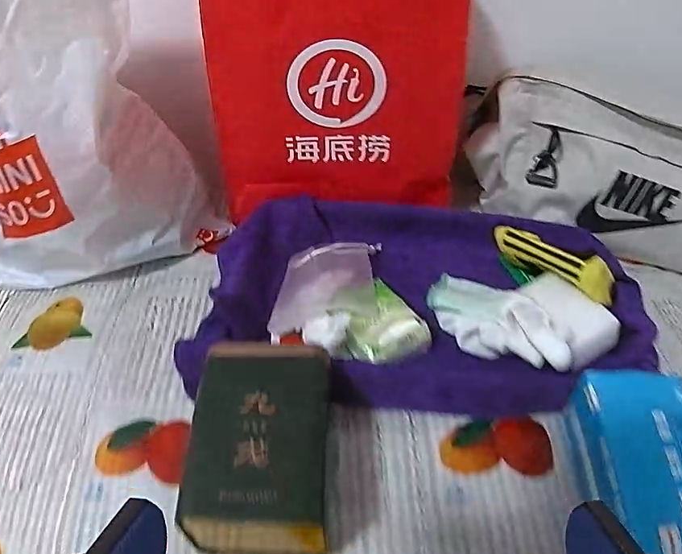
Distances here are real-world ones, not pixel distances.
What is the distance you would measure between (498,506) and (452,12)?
0.39 metres

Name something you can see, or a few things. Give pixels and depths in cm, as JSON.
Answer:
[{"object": "dark green box", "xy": [258, 450], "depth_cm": 24.7}, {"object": "purple towel", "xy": [456, 382], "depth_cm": 32.0}]

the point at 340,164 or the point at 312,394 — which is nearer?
the point at 312,394

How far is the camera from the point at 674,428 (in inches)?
10.00

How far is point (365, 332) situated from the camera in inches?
14.12

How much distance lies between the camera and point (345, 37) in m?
0.39

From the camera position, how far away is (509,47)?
0.52m

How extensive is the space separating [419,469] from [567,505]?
4.16 inches

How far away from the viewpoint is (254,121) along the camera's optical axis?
0.44 meters

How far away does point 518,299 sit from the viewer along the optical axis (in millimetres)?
353

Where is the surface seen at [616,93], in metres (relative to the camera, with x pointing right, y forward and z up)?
(0.281, 0.438, 0.207)

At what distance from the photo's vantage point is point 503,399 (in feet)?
1.07

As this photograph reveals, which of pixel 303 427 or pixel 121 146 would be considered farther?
pixel 121 146

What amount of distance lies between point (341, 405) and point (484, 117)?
36.7cm

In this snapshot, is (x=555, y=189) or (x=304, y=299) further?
(x=555, y=189)

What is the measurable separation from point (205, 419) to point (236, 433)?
0.070ft

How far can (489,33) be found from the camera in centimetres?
50.7

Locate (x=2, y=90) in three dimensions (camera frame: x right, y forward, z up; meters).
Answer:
(-0.256, 0.294, 0.155)
